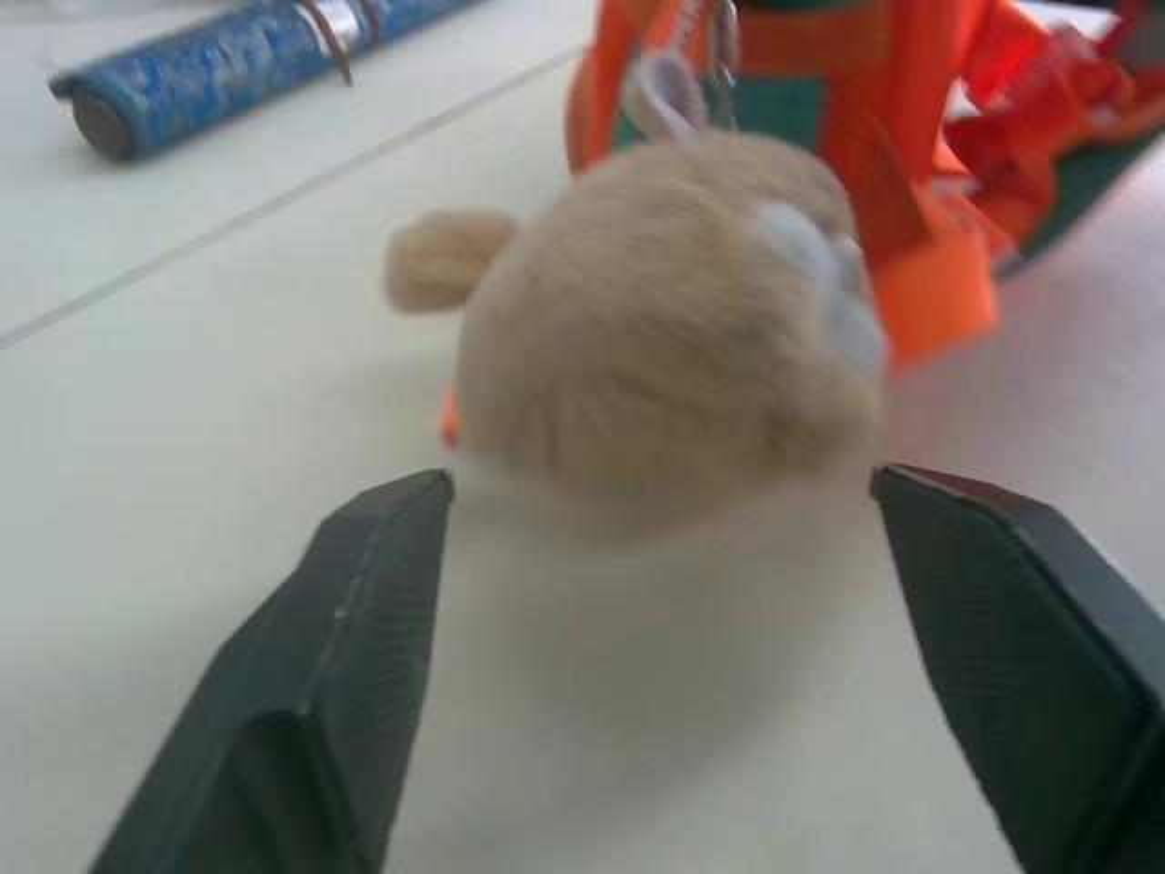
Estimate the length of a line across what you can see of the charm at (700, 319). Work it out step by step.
Real size ~ 7.0 cm
Edges: (456, 400), (861, 267)
Size in the image = sqrt((861 - 456)**2 + (400 - 267)**2) = 426 px
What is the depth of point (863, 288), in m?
0.12
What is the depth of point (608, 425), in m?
0.11
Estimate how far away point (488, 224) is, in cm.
15.6
